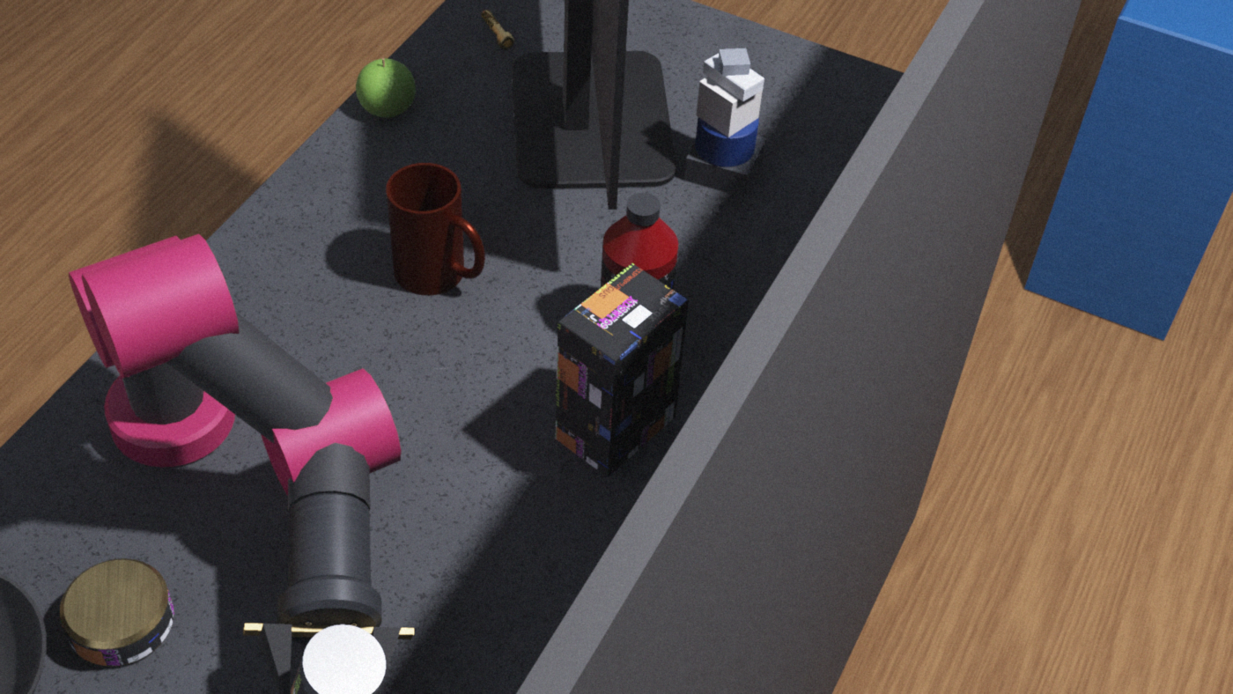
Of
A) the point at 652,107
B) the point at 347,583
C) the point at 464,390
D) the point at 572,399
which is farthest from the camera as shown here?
the point at 652,107

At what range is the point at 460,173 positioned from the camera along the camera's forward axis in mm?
1659

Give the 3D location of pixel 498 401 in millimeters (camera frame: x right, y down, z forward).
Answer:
(-109, 50, 1456)

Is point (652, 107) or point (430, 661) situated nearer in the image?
point (430, 661)

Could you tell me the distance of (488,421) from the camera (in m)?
1.440

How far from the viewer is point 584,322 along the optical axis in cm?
130.9

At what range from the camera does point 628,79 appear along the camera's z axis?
5.766 ft

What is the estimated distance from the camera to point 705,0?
318.3cm

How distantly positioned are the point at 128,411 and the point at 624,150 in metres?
0.594

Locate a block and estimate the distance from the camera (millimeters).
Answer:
(734,83), 1564 millimeters

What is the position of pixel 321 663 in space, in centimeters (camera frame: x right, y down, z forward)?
(-20.7, 22.3, 110.2)

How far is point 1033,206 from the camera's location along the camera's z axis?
2819 mm

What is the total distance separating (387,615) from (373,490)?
0.129m

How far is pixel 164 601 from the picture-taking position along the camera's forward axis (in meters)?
1.262

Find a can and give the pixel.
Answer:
[116, 612]

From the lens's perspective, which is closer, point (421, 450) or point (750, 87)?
point (421, 450)

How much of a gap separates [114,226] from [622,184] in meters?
1.354

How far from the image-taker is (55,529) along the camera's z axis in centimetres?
134.2

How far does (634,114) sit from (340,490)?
0.660m
